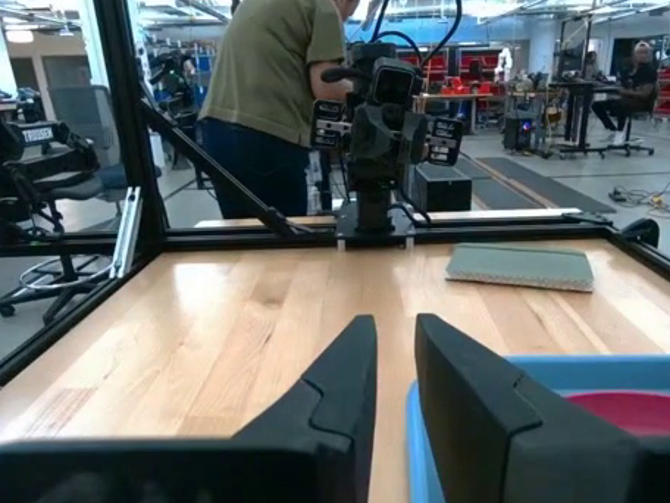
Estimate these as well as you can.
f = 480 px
Prompt: Give me the depth of the person seen at (271, 94). In m, please. No need to be exact. Answer in JSON.
Response: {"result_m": 1.2}

Prompt: Depth to the surface at (24, 33), please. In m, please. No need to be exact. Answer in JSON.
Response: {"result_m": 4.6}

Prompt: Which one's further back, the surface at (613, 16) or the surface at (450, 162)? Answer in JSON.
Response: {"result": "surface at (613, 16)"}

Prompt: Out of the surface at (545, 397) and the surface at (200, 25), which is closer in? Answer in JSON.
Response: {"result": "surface at (545, 397)"}

Prompt: Depth to the surface at (520, 52), please. In m, please. No need to be exact. Answer in JSON.
Response: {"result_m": 5.3}

Prompt: How far off is the surface at (224, 171) from whoever took this picture in m? No need to be exact. Answer in JSON.
Response: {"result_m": 0.8}

